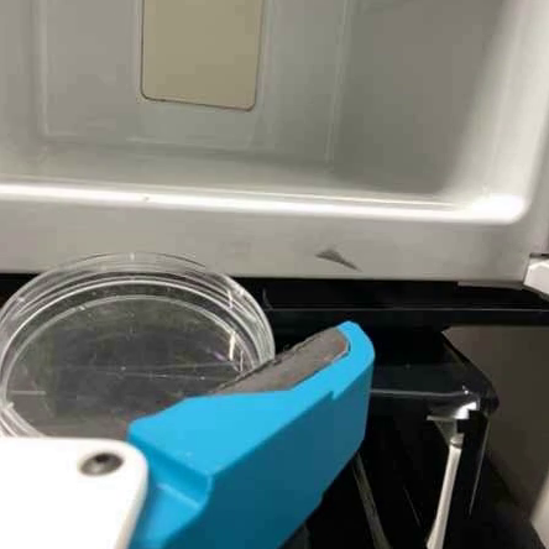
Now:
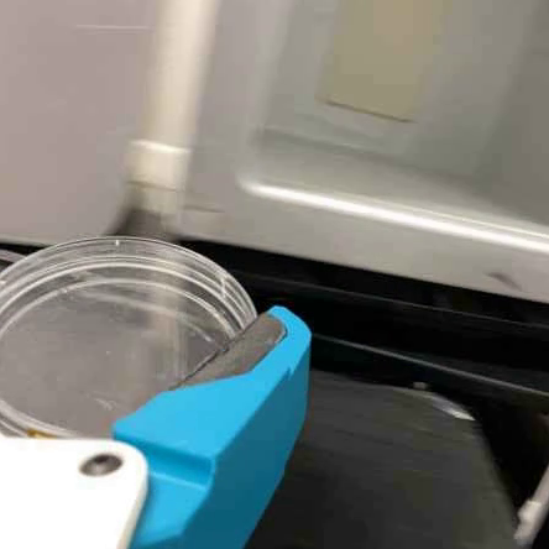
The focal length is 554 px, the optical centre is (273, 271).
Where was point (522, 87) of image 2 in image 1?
[362, 53]
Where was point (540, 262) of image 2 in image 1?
[376, 231]
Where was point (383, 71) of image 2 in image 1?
[209, 56]
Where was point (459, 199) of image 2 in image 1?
[300, 181]
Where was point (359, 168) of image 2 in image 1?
[189, 165]
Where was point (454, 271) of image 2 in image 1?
[270, 259]
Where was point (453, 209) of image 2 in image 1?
[277, 188]
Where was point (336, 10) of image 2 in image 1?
out of view
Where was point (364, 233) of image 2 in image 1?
[134, 227]
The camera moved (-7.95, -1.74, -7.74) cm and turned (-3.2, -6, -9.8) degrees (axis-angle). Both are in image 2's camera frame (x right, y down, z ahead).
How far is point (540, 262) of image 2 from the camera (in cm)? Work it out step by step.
Same point in image 1: (376, 231)
Lens distortion: small
Corrected for the turn = (376, 231) rotated by (3.2, 6, 9.8) degrees = (446, 222)
Parallax in x = 446 − 540 = -94 px
Pixels from centre = 446 − 273 = 173 px
Depth = (focal length × move right − pixels from centre × move ahead) ÷ parallax = (554 × (-7.95) − 173 × (-7.74)) ÷ (-94) = (-4404.3 − (-1339.02)) ÷ (-94) = -3065.28 ÷ (-94) = 32.6 cm
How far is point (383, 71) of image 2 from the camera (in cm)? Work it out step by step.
Same point in image 1: (209, 56)
Lens distortion: small
Corrected for the turn = (209, 56) rotated by (3.2, 6, 9.8) degrees = (307, 17)
Parallax in x = 307 − 383 = -76 px
Pixels from centre = 307 − 273 = 34 px
Depth = (focal length × move right − pixels from centre × move ahead) ÷ parallax = (554 × (-7.95) − 34 × (-7.74)) ÷ (-76) = (-4404.3 − (-263.16)) ÷ (-76) = -4141.14 ÷ (-76) = 54.5 cm
